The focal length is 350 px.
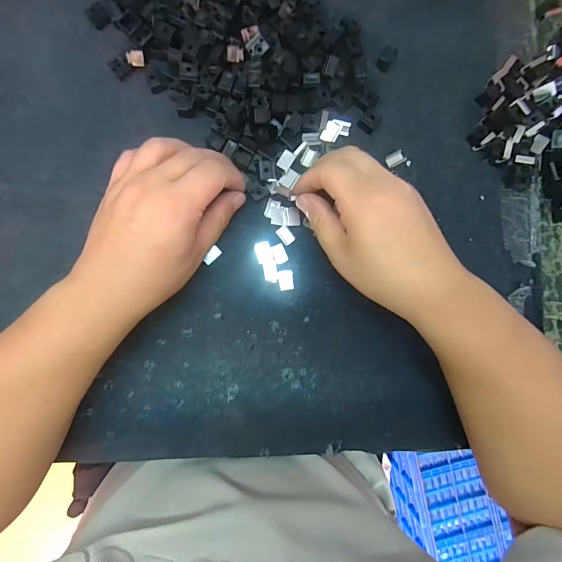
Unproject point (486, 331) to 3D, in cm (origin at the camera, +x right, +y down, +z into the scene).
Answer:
(13.3, 3.3, 23.3)

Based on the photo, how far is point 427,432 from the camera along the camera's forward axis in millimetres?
313

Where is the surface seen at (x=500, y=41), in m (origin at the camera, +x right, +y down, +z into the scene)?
(0.211, -0.231, 0.336)

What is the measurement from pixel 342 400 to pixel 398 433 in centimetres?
5.7

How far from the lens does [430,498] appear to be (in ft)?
2.703

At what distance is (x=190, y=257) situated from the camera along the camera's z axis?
0.251m

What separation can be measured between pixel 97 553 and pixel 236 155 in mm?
304

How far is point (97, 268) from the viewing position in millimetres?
232

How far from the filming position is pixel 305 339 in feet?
1.000

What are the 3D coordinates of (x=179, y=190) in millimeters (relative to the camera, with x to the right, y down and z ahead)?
(-68, -60, 226)

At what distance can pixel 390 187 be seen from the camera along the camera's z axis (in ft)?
0.754

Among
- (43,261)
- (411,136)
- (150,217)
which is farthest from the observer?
(411,136)

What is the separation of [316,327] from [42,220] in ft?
0.828

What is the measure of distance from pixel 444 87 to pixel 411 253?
8.04 inches

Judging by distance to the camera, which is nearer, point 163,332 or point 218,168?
point 218,168

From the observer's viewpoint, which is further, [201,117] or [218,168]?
[201,117]

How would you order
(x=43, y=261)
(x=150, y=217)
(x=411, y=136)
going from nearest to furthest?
1. (x=150, y=217)
2. (x=43, y=261)
3. (x=411, y=136)

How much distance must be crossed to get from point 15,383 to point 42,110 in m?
0.231

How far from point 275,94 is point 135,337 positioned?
23.7cm

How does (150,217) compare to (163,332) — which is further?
(163,332)

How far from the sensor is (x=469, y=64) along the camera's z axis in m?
0.331

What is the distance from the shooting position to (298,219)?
0.305m

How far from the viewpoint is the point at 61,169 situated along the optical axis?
0.291 meters
